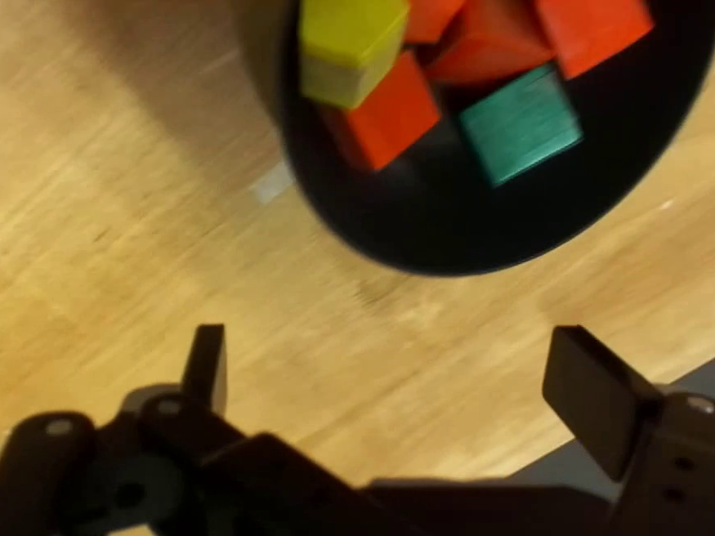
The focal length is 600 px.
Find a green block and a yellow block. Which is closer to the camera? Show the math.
Green block: pixel (520, 122), depth ≈ 26.3 cm
Yellow block: pixel (352, 41), depth ≈ 20.5 cm
Depths: 20.5 < 26.3
Closer to the camera: yellow block
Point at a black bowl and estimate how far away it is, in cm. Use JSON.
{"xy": [462, 238], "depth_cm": 27.7}
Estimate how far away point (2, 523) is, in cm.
8.4
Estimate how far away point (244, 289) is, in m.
0.333
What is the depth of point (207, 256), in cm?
31.8
